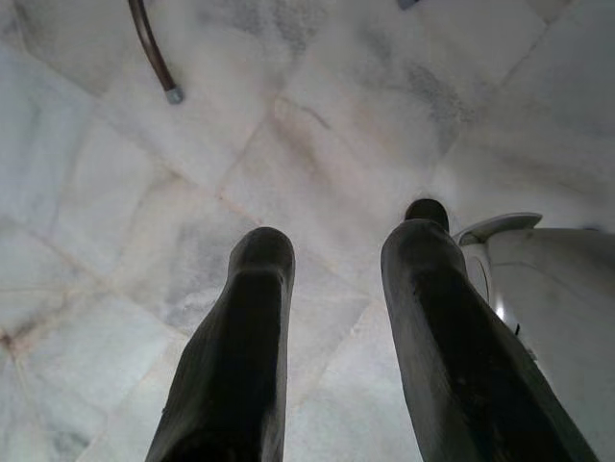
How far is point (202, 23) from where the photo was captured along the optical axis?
62.7cm

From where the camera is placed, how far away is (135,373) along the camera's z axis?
2.299ft

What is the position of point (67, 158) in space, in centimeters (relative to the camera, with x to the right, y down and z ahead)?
(-42.1, -12.0, 68.0)

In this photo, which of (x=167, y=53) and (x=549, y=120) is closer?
(x=549, y=120)

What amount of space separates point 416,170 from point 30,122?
0.660 m

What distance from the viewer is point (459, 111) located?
1.916ft

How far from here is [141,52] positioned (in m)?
0.643

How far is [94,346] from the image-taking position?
0.708 meters

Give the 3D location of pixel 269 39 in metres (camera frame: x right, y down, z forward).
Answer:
(-0.065, -0.292, 0.615)

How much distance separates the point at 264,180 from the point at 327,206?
0.355 feet

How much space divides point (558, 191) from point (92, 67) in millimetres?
760

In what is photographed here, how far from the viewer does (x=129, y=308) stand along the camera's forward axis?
2.266 feet

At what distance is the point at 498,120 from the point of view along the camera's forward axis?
0.578 metres

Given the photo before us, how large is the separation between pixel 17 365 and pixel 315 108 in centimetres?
71.9

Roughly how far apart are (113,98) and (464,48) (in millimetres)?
560

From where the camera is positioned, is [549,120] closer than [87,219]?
Yes

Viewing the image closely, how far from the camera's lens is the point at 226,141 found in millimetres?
637

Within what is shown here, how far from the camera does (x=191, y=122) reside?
0.642 meters

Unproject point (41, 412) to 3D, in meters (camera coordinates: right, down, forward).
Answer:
(-0.505, 0.344, 0.737)

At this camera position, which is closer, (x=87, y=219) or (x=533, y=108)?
(x=533, y=108)

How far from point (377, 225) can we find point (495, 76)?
0.275 metres
